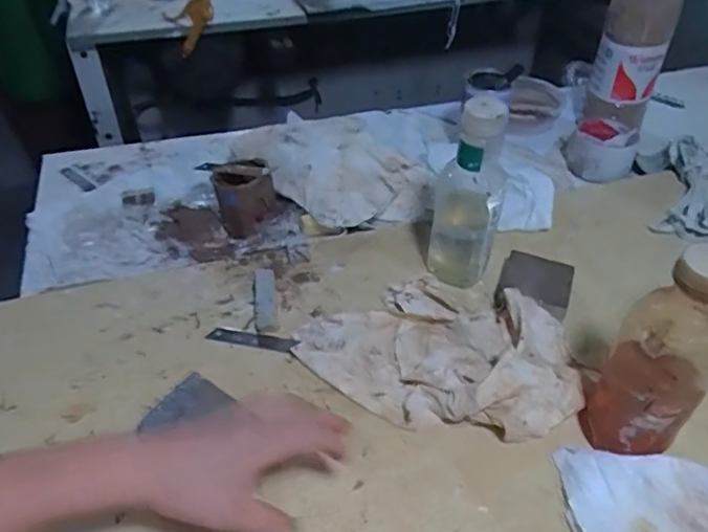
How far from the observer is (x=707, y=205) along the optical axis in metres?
0.716

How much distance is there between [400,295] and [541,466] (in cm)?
21.5

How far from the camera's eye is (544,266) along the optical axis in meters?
0.654

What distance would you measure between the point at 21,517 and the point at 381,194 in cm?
49.5

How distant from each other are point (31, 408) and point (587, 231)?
633 mm

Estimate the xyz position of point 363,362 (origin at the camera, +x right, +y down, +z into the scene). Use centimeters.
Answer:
(0.9, 9.2, 58.2)

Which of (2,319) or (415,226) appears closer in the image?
(2,319)

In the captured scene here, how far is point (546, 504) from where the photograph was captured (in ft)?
1.607

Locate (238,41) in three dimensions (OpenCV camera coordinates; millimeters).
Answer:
(-229, -445, 1212)

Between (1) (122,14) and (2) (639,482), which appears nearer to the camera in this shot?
(2) (639,482)

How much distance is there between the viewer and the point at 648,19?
2.551ft

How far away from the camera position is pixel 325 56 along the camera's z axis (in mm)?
1448

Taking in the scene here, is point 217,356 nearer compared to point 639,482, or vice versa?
point 639,482

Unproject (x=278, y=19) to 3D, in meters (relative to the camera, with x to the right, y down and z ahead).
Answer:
(-0.145, -0.472, 1.172)

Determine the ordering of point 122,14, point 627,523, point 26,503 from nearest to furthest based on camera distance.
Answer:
point 26,503, point 627,523, point 122,14

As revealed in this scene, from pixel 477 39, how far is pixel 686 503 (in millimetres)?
1725

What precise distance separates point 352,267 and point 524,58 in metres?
1.553

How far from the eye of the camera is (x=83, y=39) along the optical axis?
115.8cm

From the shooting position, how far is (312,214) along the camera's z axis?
0.722m

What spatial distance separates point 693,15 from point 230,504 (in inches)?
57.54

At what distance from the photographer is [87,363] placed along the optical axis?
58.3 centimetres

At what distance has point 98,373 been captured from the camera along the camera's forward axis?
0.578 metres

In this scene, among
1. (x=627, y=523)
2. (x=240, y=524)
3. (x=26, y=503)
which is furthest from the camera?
(x=627, y=523)
